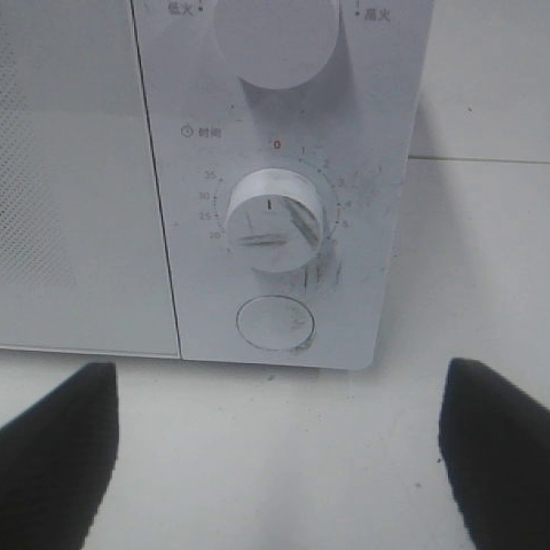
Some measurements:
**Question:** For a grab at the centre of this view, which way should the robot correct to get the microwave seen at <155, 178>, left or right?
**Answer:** left

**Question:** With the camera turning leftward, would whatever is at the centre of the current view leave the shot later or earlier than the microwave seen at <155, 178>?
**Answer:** earlier

